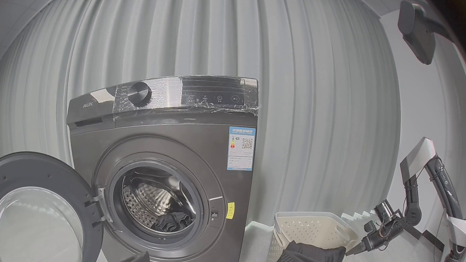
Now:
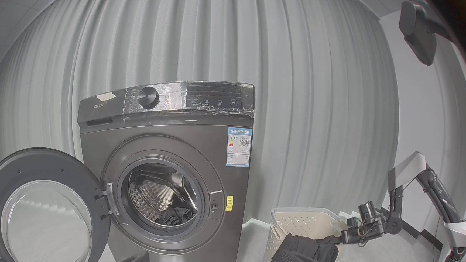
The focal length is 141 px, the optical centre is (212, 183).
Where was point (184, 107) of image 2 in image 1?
[180, 104]
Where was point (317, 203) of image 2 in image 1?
[319, 205]
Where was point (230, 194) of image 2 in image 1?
[232, 201]
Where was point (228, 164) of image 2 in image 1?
[229, 167]
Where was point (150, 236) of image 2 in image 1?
[146, 244]
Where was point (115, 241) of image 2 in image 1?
[109, 248]
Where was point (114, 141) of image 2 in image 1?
[104, 143]
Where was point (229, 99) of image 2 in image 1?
[230, 95]
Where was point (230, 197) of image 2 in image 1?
[232, 203]
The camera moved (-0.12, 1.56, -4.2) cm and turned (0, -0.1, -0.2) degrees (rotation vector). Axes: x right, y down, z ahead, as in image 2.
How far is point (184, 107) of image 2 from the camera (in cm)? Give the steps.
Same point in image 1: (180, 104)
Lens distortion: too large to triangulate
Estimated depth ≈ 35.1 cm
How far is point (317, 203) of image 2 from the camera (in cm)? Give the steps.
Same point in image 1: (319, 205)
Lens distortion: too large to triangulate
Estimated depth ≈ 112.7 cm
